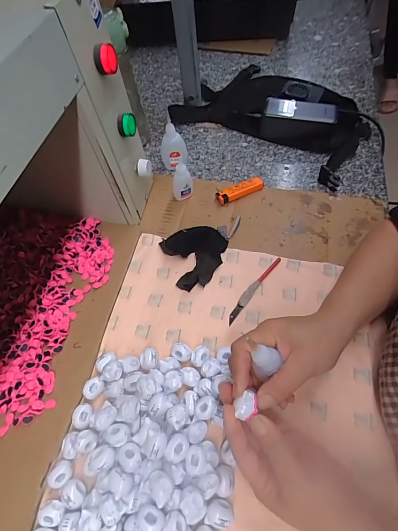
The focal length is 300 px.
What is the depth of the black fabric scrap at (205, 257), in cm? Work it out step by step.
Opposite edges: (165, 254), (219, 231)
Real span across the view ~ 8.4 cm
Apparent span = sqrt((219 - 165)**2 + (254 - 231)**2) = 59 px
Distance = focal length * real span / apparent span = 300 * 8.4 / 59 = 42.7 cm
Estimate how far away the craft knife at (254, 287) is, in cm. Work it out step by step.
Opposite edges: (279, 257), (228, 322)
Real span across the view ~ 11.2 cm
Apparent span = sqrt((279 - 228)**2 + (322 - 257)**2) = 83 px
Distance = focal length * real span / apparent span = 300 * 11.2 / 83 = 40.5 cm
